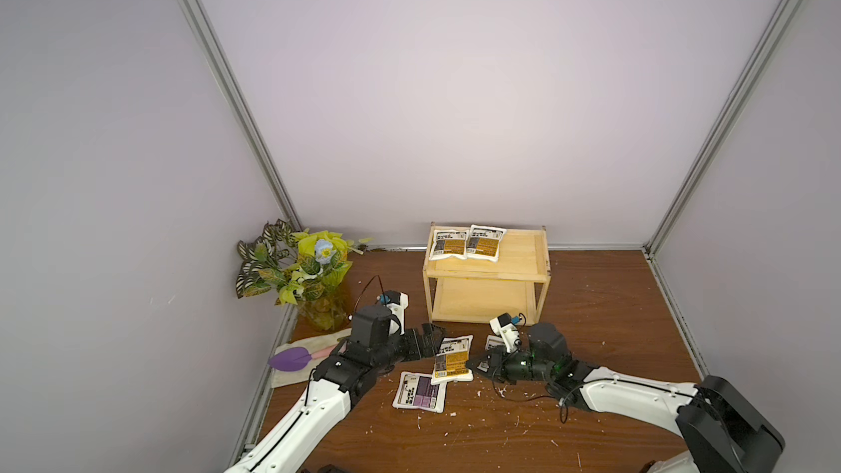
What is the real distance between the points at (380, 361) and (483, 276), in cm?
35.1
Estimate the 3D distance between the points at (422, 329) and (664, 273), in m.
0.924
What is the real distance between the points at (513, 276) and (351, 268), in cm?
42.6
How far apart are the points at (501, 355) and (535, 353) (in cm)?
7.8
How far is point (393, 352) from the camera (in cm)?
68.2
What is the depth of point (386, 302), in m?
0.723
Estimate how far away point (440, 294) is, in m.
1.093
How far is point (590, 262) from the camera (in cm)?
121.3
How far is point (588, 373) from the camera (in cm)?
63.8
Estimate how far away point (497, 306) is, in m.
1.065
